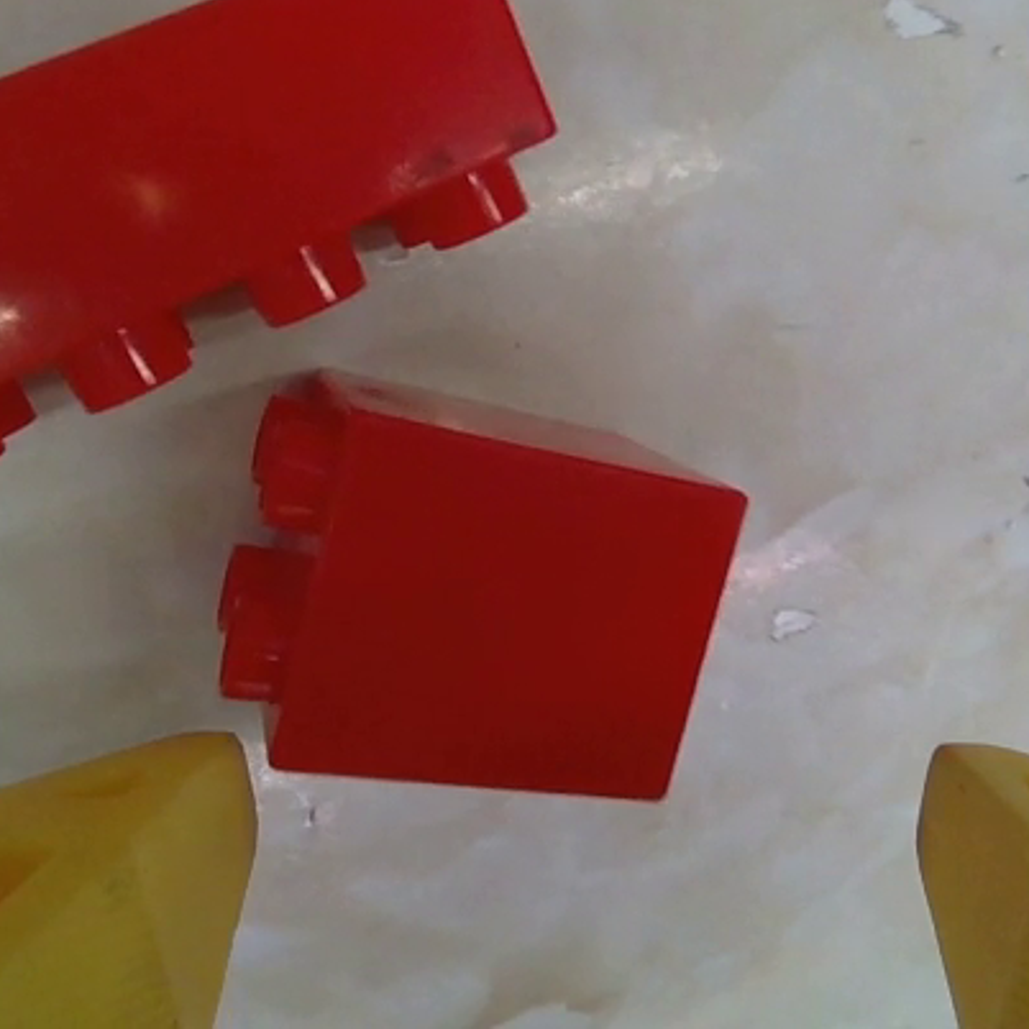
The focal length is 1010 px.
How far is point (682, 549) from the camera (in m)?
0.09
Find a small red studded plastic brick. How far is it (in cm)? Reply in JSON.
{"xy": [482, 597], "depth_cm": 8.8}
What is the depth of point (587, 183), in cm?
11.8
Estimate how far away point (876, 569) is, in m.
0.14
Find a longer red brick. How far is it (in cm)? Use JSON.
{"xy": [139, 185], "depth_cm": 7.4}
